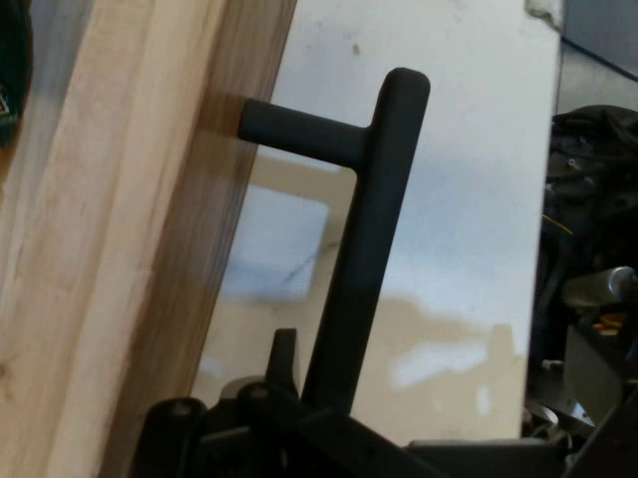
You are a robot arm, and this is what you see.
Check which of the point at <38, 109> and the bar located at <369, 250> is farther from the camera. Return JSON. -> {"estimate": "point at <38, 109>"}
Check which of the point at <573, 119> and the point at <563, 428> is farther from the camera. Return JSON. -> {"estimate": "point at <573, 119>"}
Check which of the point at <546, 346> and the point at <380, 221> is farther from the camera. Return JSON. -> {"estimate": "point at <546, 346>"}
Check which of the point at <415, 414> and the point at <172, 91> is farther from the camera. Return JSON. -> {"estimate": "point at <415, 414>"}
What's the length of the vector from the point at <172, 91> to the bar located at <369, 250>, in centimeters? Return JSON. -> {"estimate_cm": 7.7}
